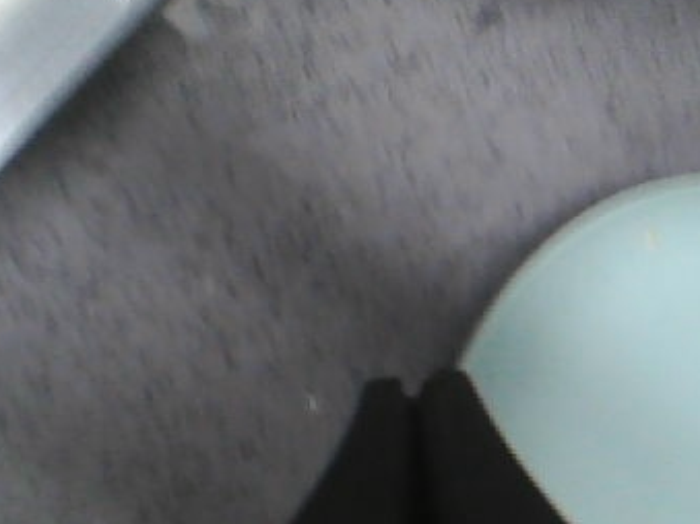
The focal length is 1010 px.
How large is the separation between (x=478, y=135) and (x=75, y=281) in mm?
128

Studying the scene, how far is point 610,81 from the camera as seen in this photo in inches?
13.14

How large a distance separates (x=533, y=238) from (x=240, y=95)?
10.4 centimetres

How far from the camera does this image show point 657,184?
31.2 centimetres

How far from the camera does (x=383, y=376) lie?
11.89 inches

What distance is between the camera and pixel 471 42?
31.4 centimetres

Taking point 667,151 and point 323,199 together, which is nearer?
point 323,199

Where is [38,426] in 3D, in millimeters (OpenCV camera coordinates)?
(-78, 41, 267)

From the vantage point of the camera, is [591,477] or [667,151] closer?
[591,477]

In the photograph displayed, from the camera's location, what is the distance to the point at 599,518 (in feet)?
1.057

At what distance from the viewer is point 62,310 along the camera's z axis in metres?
0.270

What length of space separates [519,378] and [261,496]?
84 mm

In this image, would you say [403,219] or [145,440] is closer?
[145,440]

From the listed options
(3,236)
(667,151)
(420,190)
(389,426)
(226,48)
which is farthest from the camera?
(667,151)

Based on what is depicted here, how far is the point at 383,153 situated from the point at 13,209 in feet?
0.341

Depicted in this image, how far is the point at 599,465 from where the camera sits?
1.057ft

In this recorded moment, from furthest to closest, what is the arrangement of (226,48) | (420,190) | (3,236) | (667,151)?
(667,151), (420,190), (226,48), (3,236)

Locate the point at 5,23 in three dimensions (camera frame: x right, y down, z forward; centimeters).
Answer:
(-7.9, -5.5, 23.5)

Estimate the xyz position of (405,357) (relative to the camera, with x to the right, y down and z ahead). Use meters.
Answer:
(0.017, 0.028, 0.304)

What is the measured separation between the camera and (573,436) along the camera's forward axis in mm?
319

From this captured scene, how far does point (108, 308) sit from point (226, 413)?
43 mm

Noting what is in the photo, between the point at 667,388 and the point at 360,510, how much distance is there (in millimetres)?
267

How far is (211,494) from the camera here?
28.3 cm
